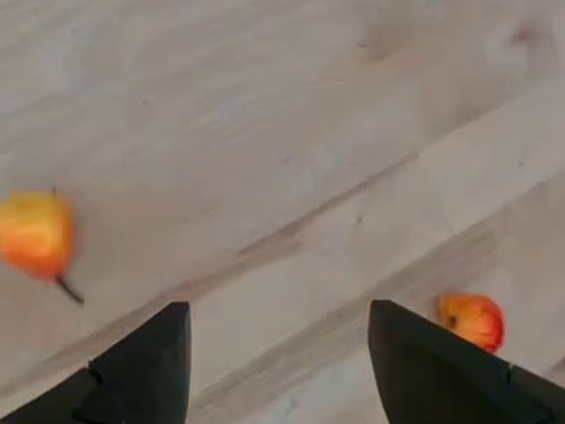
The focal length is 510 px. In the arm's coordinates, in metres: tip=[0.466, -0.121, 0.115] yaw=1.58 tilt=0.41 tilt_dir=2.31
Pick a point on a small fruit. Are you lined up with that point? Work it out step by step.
Small fruit: at (471, 318)
Where the gripper would land: (172, 255)
Offset right in the picture ≈ 0.133 m
Offset up in the picture ≈ -0.032 m
Picture right, in the arm's axes = (cos(yaw), sin(yaw)) = (cos(1.58), sin(1.58)) = (-0.009, 1.000)
Picture up, in the arm's axes = (-sin(yaw), cos(yaw)) = (-1.000, -0.009)
Move = offset right × picture right + offset up × picture up = 0.133 × (-0.009, 1.000) + (-0.032) × (-1.000, -0.009) = (0.031, 0.133) m
Goal = tip + move = (0.466, -0.121) + (0.031, 0.133) = (0.497, 0.012) m
Length of the move = √(0.031² + 0.133²) = 0.137 m
Lined up (within 0.02 m)? 0.137 ≥ 0.02, so no
